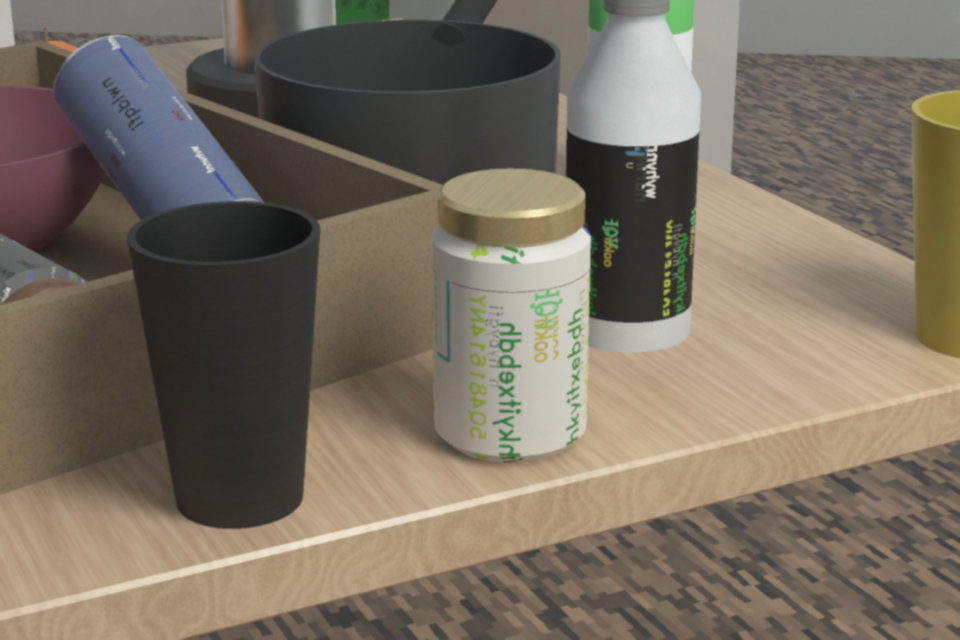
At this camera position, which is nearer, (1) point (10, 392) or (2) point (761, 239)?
(1) point (10, 392)

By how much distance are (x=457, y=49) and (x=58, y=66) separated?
0.793 feet

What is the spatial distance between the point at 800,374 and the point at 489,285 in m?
0.189

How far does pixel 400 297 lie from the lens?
32.39 inches

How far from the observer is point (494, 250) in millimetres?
699

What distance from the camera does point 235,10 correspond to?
118.1cm

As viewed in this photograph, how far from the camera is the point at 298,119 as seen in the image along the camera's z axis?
3.089 ft

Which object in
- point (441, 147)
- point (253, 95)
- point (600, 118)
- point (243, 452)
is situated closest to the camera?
point (243, 452)

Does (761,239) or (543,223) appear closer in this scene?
(543,223)

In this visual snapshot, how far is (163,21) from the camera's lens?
424.1cm

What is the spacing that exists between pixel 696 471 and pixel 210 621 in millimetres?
216

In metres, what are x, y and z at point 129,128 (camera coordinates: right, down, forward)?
(-0.170, -0.093, 0.867)

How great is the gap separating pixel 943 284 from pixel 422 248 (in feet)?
0.791

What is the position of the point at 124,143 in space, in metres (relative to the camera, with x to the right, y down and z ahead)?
(-0.172, -0.086, 0.866)

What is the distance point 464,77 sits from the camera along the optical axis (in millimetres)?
1074

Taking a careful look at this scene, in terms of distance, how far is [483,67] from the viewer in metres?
1.066

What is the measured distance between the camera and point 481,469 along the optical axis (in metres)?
0.730
